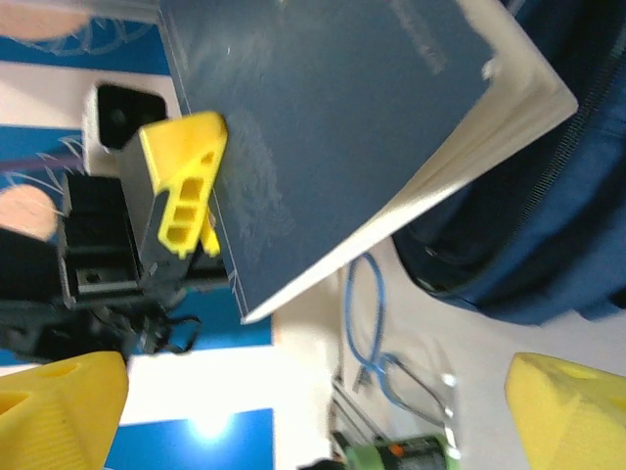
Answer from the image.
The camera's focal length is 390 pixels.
Tell me the distance between the camera and pixel (557, 32). Give it in cm. Digits only.
Answer:
18.2
What distance is there between pixel (360, 154) and pixel (557, 32) (cm)? Digits only.
Answer:
15.2
what depth is pixel (257, 377) at
Give it in cm. Digits only.
Answer:
75.3
How far away does pixel (360, 154) sit from the point where this was shot (cm)? Digits only.
Answer:
10.1
